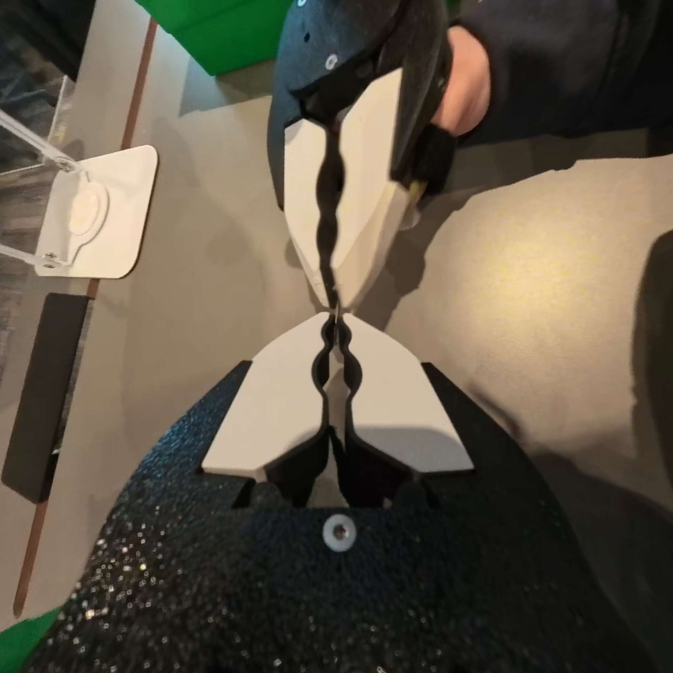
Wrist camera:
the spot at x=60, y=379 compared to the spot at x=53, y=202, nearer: The spot at x=60, y=379
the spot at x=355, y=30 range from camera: 11.3cm
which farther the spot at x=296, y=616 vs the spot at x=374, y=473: The spot at x=374, y=473
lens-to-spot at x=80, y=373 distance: 33.9cm
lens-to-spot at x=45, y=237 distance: 40.7cm
